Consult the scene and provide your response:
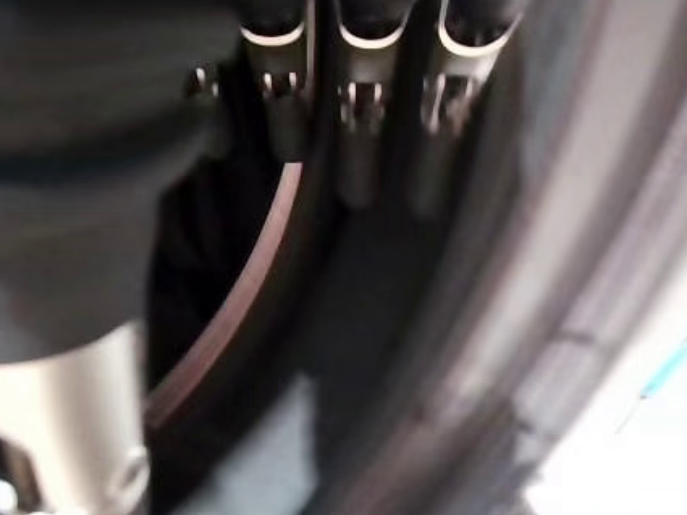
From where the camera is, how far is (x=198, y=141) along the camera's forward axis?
0.213ft

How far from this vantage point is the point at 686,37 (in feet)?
0.491

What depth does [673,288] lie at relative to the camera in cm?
17.5

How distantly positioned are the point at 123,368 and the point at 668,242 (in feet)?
0.544

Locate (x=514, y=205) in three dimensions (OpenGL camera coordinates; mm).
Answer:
(47, 14, -145)

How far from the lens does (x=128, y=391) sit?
0.076 metres

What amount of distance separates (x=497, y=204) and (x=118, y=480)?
11.3cm

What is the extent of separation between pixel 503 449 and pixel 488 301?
0.197 feet

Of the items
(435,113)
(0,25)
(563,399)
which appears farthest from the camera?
(563,399)

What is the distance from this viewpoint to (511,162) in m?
0.142

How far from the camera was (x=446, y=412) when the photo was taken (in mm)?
158

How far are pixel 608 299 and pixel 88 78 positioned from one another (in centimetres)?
16.4

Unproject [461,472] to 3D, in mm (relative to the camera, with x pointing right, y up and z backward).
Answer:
(40, -73, -173)

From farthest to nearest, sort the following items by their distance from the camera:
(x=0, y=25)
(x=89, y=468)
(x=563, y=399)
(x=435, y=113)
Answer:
(x=563, y=399), (x=435, y=113), (x=89, y=468), (x=0, y=25)

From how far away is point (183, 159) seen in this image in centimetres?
6.3

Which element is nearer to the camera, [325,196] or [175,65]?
[175,65]

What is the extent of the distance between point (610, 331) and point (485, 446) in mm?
55

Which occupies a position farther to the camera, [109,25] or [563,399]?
[563,399]

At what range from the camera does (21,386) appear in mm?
64

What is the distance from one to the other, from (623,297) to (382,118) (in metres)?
0.104

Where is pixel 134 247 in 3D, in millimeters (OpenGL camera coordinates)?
(-27, 1, -64)

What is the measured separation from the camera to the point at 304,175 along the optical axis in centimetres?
13.5

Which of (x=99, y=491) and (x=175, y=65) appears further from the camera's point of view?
(x=99, y=491)
